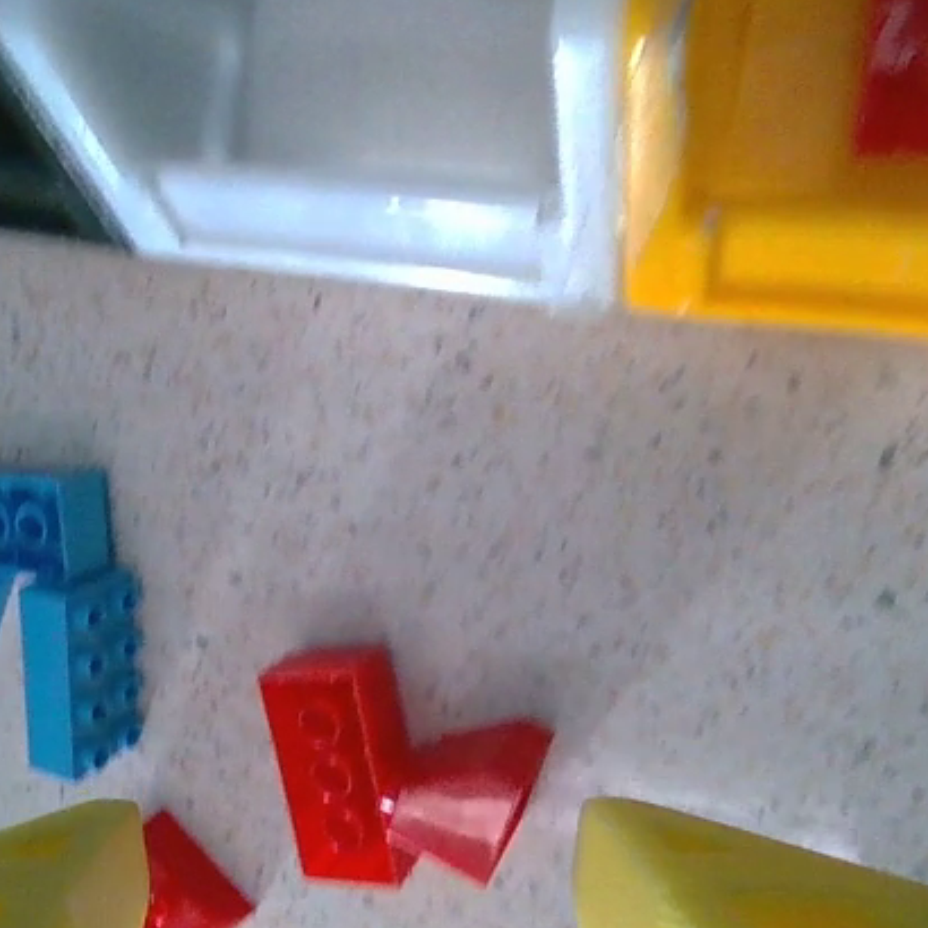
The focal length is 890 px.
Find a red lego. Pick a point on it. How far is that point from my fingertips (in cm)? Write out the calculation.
Where the fingertips would meet: at (358, 842), depth: about 9.3 cm
Red lego: at (333, 709), depth: about 24.1 cm
Ahead = object depth - fingertip depth = 24.1 - 9.3 = 14.8 cm
Right of the fingertips: about -0.4 cm
Down from the fingertips: about 1.9 cm
Total distance = sqrt(ahead^2 + right^2 + down^2) = sqrt(14.8^2 + (-0.4)^2 + 1.9^2) = 14.9 cm
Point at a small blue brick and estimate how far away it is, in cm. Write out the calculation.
Position in the image: (78, 628)
Opposite edges: (79, 581), (87, 771)
Size in the image = sqrt((87 - 79)^2 + (771 - 581)^2) = 190 px
Physical size: about 6.2 cm
Distance from the camera = focal length * physical size / size in the image = 890 * 6.2 / 190 = 29.0 cm
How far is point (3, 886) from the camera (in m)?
0.071
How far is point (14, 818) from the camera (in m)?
0.345
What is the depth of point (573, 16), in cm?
12.9
